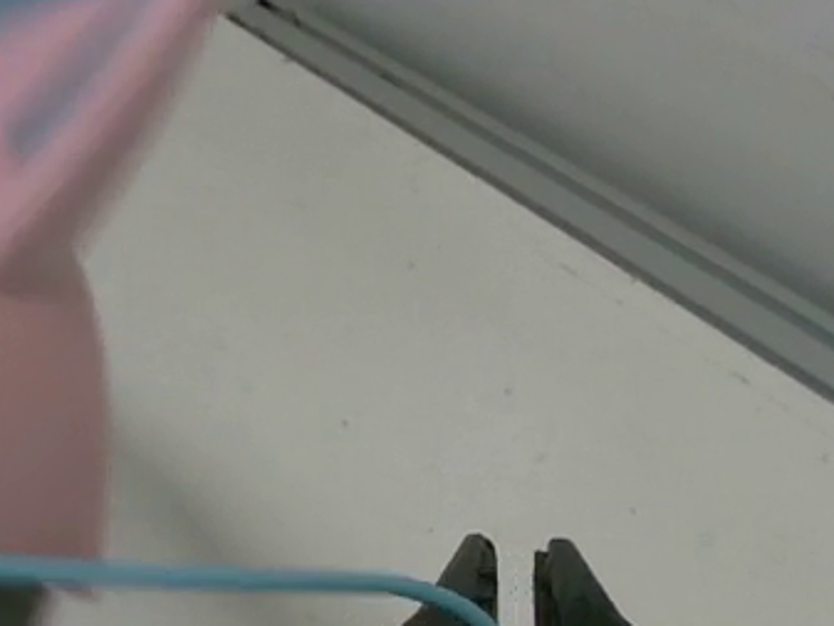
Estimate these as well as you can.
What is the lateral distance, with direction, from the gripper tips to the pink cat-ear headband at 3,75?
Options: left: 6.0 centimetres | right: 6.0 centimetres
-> left: 6.0 centimetres
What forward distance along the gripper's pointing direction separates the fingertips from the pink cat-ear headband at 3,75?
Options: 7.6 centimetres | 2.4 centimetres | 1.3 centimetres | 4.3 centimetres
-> 2.4 centimetres
